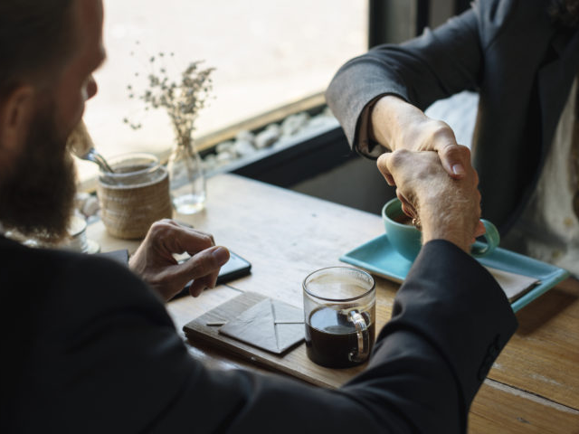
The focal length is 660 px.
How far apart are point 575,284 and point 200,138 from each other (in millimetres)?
1488

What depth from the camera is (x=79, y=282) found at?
584 millimetres

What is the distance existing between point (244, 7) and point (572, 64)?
1253 millimetres

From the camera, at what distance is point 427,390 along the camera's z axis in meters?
0.69

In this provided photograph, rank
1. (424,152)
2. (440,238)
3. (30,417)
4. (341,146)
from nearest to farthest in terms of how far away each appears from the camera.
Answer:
(30,417) < (440,238) < (424,152) < (341,146)

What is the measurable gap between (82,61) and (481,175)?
50.7 inches

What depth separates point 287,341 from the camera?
1028mm

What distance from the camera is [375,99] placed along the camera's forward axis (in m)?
1.47

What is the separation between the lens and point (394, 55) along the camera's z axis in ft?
5.42

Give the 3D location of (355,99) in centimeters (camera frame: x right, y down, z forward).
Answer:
(15, -27, 153)

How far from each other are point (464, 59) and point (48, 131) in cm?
129

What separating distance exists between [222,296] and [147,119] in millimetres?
1171

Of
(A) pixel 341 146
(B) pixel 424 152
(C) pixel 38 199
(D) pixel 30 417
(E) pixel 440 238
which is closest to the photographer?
(D) pixel 30 417

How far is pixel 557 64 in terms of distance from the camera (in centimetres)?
163

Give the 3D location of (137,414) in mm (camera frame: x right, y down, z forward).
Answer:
(-133, 174, 579)

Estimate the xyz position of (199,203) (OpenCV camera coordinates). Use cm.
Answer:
(-22, -3, 159)

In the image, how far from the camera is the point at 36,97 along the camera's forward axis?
24.8 inches

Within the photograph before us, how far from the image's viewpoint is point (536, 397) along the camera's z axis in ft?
2.99

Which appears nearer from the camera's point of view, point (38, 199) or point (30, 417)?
point (30, 417)

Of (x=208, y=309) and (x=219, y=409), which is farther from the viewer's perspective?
(x=208, y=309)

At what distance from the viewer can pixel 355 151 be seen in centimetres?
156

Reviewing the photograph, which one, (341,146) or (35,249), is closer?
(35,249)

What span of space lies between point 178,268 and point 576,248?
1108 mm
